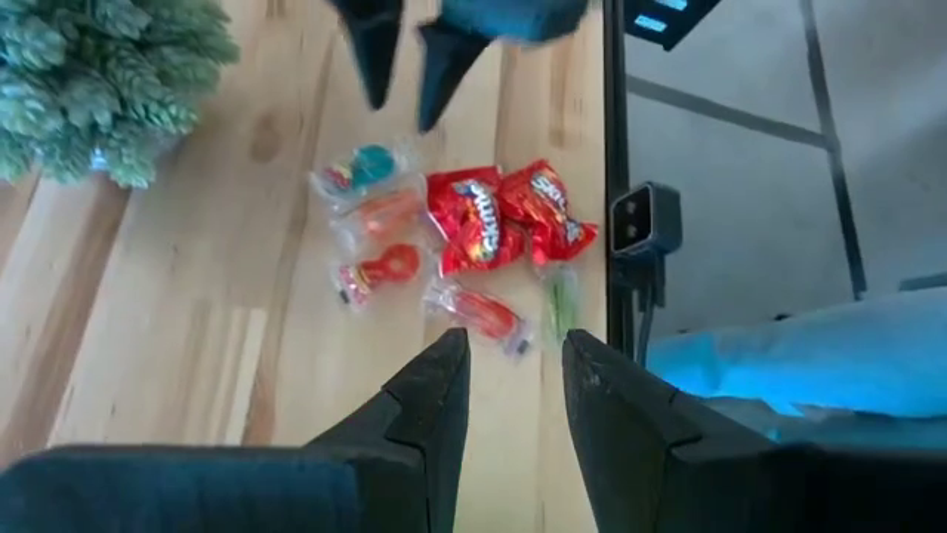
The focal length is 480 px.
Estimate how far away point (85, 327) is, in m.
0.253
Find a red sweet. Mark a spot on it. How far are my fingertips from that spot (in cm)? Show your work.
Where the fingertips would meet: pixel (520, 354), depth ≈ 11.0 cm
Red sweet: pixel (530, 197), depth ≈ 33.5 cm
Ahead = object depth − fingertip depth = 33.5 − 11.0 = 22.5 cm
Right of the fingertips ≈ 2.8 cm
Down from the fingertips ≈ -7.0 cm
Straight-line distance = √(ahead² + right² + down²) = √(22.5² + 2.8² + (-7.0)²) = 23.7 cm
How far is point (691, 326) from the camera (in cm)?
136.8
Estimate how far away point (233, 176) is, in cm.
29.8
